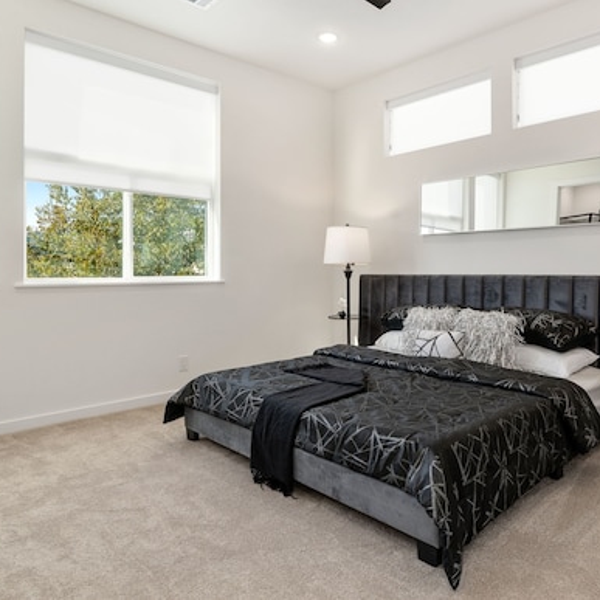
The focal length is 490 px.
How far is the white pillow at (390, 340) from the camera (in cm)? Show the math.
Edge pixels: (373, 345), (404, 345)
True span ≈ 25.9 cm
Span in pixels = 404 - 373 = 31 px
Depth = focal length × true span / span in pixels = 490 × 25.9 / 31 = 409.4 cm
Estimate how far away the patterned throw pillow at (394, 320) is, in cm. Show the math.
Edge pixels: (384, 329), (410, 306)
True span ≈ 31.0 cm
Span in pixels = √((410 - 384)² + (329 - 306)²) = 35 px
Depth = focal length × true span / span in pixels = 490 × 31.0 / 35 = 434.0 cm
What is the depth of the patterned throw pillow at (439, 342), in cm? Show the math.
Edge pixels: (414, 342), (462, 345)
True span ≈ 35.1 cm
Span in pixels = √((462 - 414)² + (345 - 342)²) = 48 px
Depth = focal length × true span / span in pixels = 490 × 35.1 / 48 = 358.3 cm
